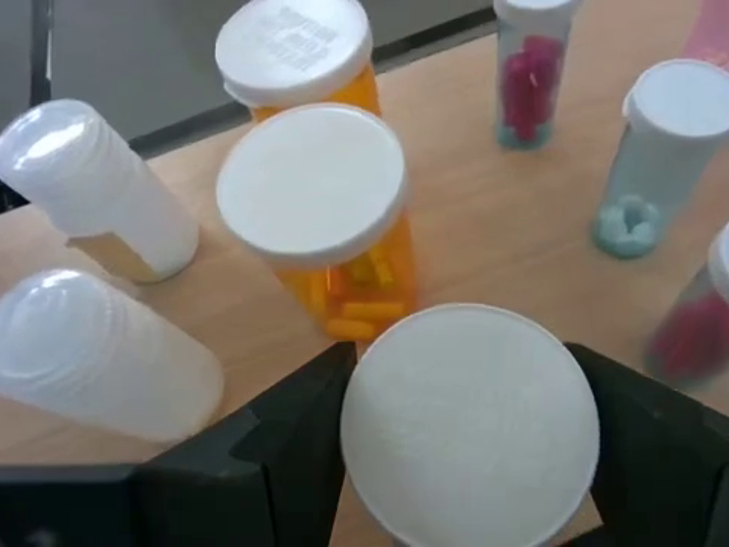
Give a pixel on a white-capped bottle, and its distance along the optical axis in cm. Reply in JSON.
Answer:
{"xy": [471, 418], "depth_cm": 8.2}

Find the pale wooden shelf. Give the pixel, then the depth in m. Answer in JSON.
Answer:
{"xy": [532, 199], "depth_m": 0.177}

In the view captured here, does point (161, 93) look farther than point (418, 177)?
Yes

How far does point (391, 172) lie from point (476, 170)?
0.087 meters

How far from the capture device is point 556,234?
169mm

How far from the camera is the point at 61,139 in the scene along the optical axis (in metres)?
0.149

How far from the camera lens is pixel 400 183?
11.0 centimetres

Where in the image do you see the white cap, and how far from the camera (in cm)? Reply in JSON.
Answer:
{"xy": [471, 365], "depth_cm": 8.7}

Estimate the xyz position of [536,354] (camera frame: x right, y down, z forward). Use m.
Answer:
(0.031, 0.015, 0.086)

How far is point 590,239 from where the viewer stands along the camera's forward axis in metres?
0.165

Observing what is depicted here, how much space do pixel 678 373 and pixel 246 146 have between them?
0.132 m

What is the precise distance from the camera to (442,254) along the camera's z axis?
17.4 cm

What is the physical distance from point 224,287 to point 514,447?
133mm

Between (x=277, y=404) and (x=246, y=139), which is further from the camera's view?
(x=246, y=139)

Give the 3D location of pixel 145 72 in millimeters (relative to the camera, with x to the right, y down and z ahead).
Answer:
(-729, -674, 1724)

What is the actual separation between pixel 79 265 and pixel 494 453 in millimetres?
186

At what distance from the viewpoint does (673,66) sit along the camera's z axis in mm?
116

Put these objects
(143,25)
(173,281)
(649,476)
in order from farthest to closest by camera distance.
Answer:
1. (143,25)
2. (173,281)
3. (649,476)

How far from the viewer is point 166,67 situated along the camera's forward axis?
1.716 m

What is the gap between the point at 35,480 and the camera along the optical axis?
1.48 inches
